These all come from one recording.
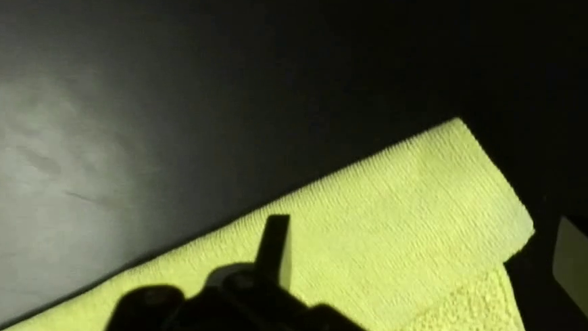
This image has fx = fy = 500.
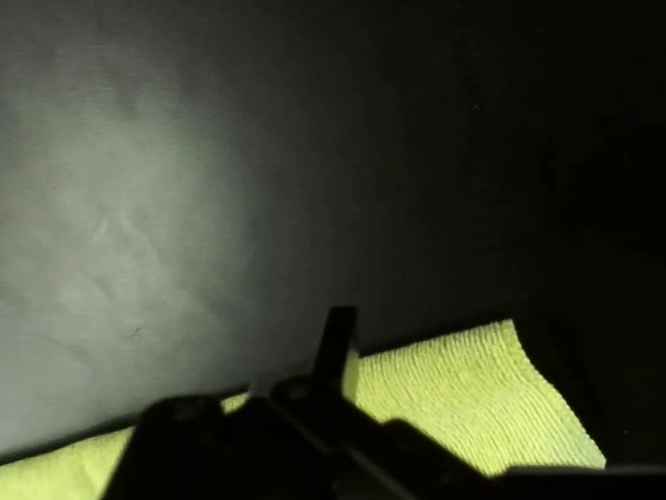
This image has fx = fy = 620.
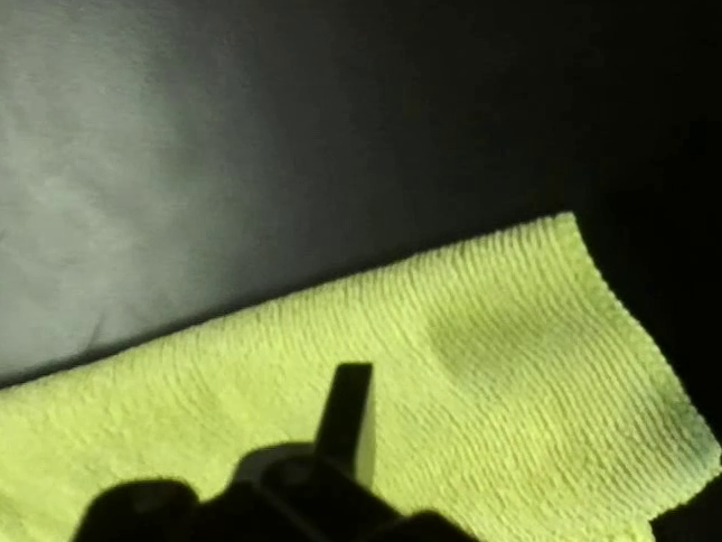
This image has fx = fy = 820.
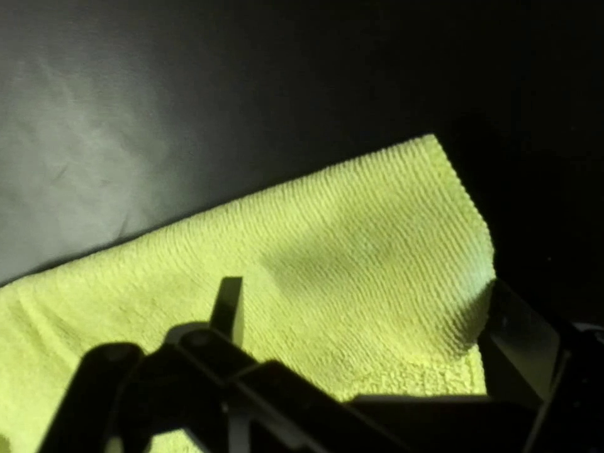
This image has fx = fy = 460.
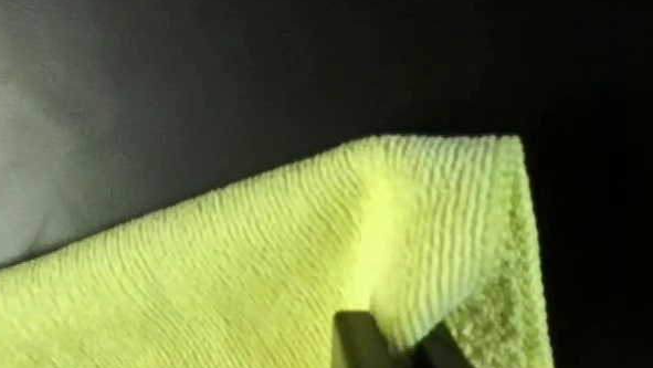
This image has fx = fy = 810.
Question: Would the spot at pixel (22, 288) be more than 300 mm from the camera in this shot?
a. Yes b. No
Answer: b.

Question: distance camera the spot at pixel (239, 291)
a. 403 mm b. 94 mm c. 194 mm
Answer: c.

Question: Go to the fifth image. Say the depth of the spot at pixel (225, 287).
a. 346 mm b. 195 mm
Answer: b.

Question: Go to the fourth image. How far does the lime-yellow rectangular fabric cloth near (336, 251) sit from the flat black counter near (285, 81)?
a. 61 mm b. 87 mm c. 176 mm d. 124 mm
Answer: a.

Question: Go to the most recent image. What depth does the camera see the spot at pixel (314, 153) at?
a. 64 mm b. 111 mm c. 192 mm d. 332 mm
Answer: c.

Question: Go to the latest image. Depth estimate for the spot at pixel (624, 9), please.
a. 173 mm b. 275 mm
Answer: a.

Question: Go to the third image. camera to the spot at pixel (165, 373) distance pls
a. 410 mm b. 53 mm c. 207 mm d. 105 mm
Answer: c.

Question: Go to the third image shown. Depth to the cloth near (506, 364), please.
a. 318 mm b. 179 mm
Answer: b.

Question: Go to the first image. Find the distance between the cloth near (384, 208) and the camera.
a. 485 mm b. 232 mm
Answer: b.

